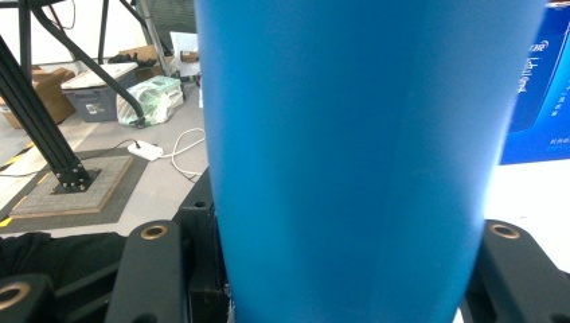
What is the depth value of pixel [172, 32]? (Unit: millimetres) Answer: About 3170 mm
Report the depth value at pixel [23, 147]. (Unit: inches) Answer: About 100 in
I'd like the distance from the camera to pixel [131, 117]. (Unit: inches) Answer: About 101 in
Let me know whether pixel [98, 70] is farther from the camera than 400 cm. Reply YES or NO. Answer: NO
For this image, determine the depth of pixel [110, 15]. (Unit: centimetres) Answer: About 314 cm
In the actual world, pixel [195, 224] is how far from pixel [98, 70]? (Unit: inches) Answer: About 107 in
